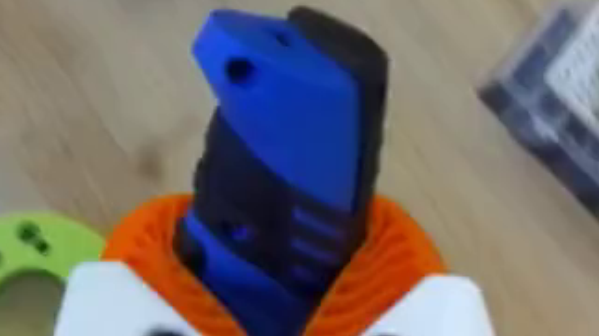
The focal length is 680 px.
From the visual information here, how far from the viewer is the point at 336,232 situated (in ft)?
0.545

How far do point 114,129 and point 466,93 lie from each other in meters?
0.250

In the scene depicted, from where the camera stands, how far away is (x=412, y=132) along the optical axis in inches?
17.82

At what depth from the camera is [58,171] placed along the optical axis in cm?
34.3

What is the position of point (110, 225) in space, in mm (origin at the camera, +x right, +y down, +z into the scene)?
(-98, 30, 346)

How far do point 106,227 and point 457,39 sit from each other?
0.938 feet

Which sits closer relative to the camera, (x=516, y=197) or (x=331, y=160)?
(x=331, y=160)

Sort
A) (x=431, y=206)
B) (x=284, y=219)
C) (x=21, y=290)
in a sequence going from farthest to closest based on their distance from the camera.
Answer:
1. (x=431, y=206)
2. (x=21, y=290)
3. (x=284, y=219)

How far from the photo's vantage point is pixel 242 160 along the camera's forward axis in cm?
16.3

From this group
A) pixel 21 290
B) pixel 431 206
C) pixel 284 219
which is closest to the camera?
pixel 284 219

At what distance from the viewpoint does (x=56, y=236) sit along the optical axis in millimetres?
309

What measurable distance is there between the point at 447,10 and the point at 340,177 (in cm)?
36.4

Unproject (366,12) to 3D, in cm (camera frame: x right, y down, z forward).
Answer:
(4.5, -10.6, 46.3)

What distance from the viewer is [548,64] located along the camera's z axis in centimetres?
46.9

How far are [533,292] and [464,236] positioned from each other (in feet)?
0.204

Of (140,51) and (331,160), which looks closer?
(331,160)

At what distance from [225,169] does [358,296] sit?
0.044 m

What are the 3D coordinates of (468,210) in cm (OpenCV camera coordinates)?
(11.0, 2.8, 45.6)

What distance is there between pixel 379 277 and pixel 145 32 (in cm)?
27.2

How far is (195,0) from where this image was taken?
408 mm

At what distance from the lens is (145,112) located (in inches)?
14.71

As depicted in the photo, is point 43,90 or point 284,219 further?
point 43,90

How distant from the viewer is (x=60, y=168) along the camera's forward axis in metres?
0.344
